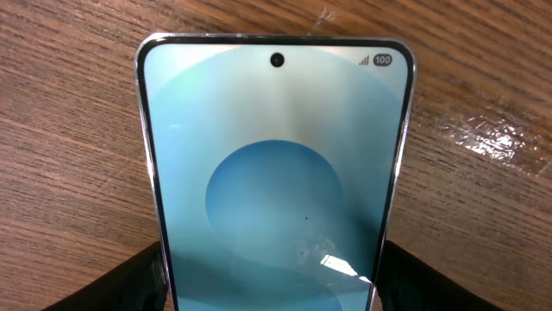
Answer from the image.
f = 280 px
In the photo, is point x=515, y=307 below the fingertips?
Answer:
yes
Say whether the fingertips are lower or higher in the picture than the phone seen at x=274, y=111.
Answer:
lower
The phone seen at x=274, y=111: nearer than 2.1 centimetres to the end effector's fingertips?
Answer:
no
